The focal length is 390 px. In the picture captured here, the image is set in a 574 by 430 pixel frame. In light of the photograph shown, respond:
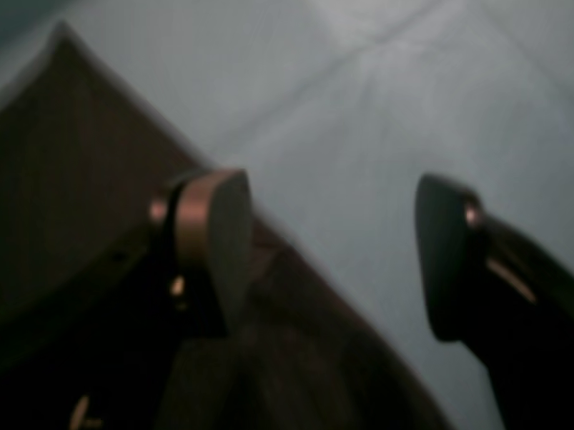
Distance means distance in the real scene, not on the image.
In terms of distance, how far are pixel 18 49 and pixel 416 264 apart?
0.284 meters

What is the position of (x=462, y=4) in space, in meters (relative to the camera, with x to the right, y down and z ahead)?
(0.095, -0.114, 0.204)

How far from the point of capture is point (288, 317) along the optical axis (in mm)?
183

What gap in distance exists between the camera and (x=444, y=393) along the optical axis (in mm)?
158

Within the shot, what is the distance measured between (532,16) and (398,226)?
0.134 metres

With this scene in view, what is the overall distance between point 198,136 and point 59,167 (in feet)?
0.277

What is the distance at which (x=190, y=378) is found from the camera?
18.7cm

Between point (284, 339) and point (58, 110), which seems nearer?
point (284, 339)

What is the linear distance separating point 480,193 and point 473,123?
3.7cm

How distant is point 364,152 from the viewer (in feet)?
0.641

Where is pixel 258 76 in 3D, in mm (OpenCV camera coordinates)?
(-15, -77, 222)

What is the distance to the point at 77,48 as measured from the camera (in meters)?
0.261

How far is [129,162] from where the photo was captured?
0.228m

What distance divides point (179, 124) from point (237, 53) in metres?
0.053

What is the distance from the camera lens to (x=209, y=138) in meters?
0.219

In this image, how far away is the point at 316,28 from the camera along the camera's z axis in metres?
0.222

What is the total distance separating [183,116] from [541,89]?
0.188 m

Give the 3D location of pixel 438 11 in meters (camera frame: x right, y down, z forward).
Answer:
(0.083, -0.111, 0.207)

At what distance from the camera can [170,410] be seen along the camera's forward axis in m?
0.186

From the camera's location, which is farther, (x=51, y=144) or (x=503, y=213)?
(x=51, y=144)

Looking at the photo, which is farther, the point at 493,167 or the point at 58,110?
the point at 58,110
